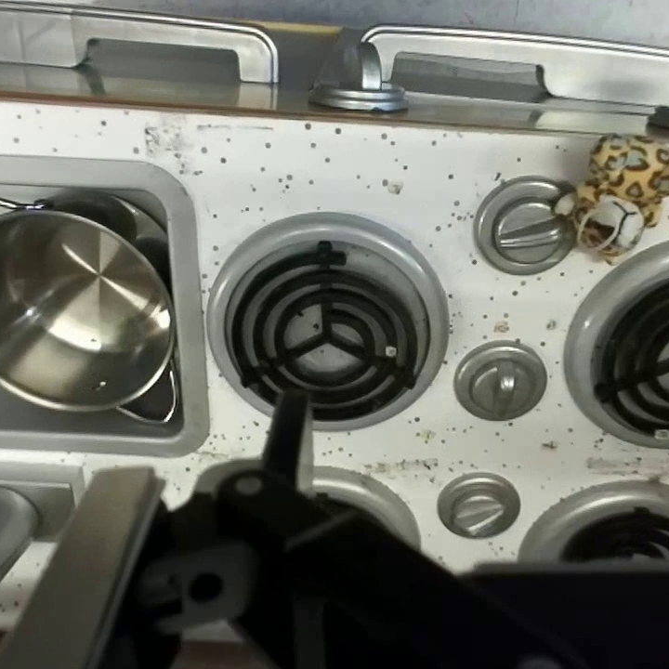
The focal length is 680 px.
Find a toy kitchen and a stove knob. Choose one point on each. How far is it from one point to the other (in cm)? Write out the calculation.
Toy kitchen: at (153, 216), depth: about 36.4 cm
Stove knob: at (500, 382), depth: about 39.6 cm
Gap in the image plane: about 21.1 cm
Depth gap = 39.6 - 36.4 = 3.2 cm
Total distance = sqrt(gap in the image plane^2 + depth gap^2) = sqrt(21.1^2 + 3.2^2) = 21.3 cm
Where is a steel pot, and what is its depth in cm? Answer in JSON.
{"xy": [59, 298], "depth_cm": 40.4}
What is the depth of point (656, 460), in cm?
42.7
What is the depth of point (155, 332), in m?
0.403
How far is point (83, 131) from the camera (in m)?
0.332
